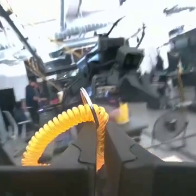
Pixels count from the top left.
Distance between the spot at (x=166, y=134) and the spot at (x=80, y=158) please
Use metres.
From the spot at (x=166, y=134) to the spot at (x=80, y=158) it is 3.14m.
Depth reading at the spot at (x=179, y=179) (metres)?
In camera coordinates, the spot at (x=179, y=179) has a depth of 0.04m.
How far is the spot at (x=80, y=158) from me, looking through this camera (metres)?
From the viewpoint of this photo, the spot at (x=80, y=158) is 0.06m away.
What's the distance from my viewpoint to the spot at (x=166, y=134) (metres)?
The depth of the spot at (x=166, y=134) is 2.95m.
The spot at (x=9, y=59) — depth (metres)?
Along the camera's viewing axis, the spot at (x=9, y=59) is 4.61m out.
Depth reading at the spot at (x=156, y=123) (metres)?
The camera sees the spot at (x=156, y=123) at a depth of 2.99m.
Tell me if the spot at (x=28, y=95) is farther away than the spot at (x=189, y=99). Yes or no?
no
